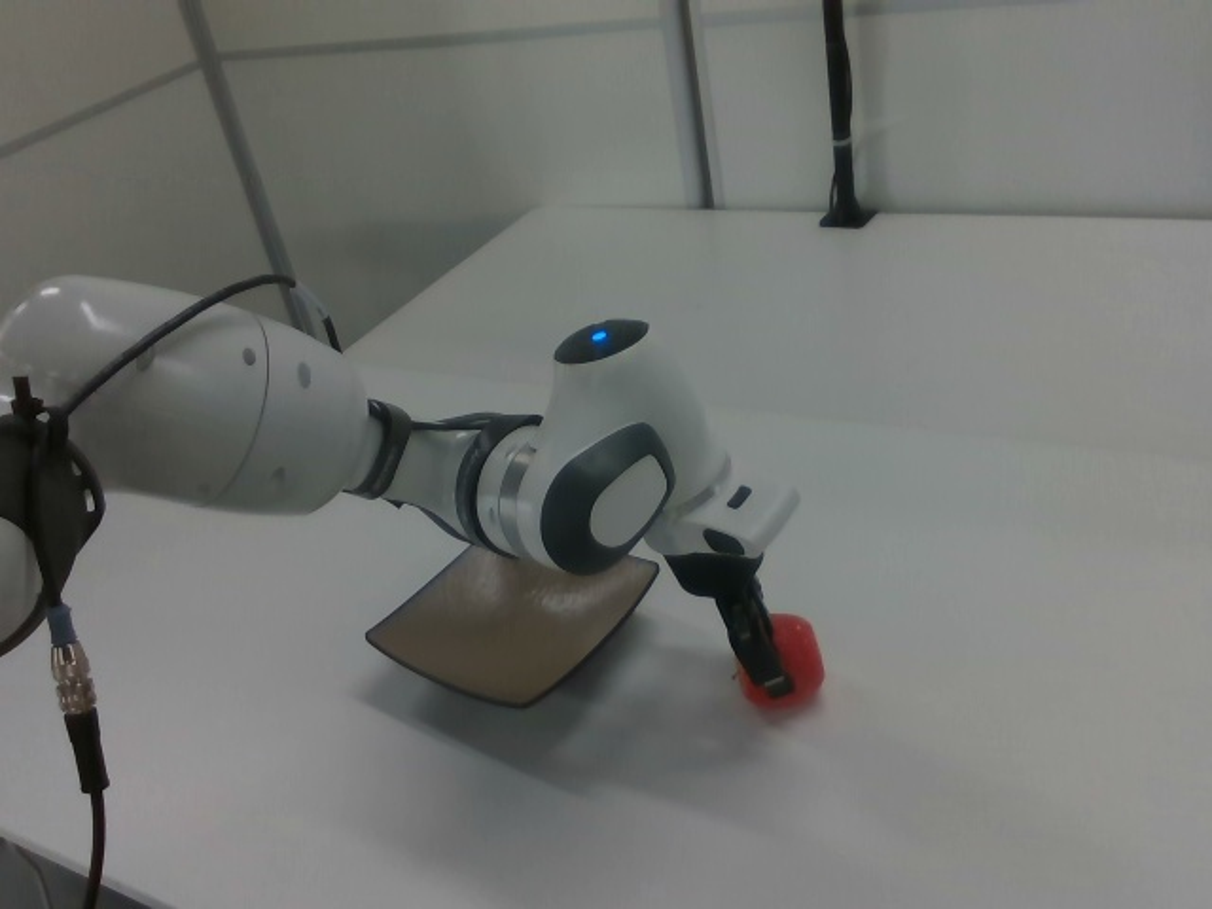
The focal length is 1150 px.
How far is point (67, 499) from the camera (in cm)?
50.7
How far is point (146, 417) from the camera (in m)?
0.55
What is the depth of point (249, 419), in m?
0.58
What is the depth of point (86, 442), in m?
0.54
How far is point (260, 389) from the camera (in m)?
0.58
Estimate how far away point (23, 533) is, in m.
0.48
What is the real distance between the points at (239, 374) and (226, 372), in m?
0.007
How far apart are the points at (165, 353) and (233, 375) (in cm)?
3.5
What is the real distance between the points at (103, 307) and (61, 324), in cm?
2.1
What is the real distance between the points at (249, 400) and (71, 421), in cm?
8.3
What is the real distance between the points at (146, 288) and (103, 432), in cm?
8.1
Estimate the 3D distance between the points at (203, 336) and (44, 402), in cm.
8.0
